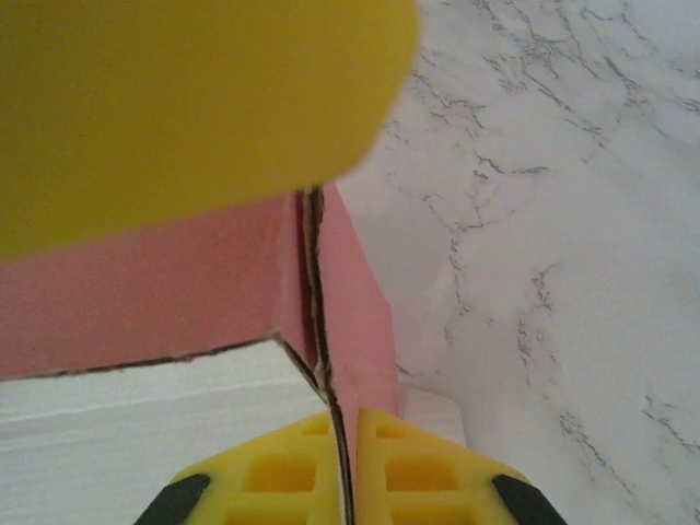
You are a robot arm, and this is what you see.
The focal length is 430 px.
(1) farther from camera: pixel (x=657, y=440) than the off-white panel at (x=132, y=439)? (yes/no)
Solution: No
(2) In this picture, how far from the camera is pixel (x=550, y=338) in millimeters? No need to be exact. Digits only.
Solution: 160
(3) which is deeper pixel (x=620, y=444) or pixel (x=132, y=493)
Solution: pixel (x=132, y=493)
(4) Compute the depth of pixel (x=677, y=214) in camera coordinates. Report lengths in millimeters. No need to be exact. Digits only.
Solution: 165
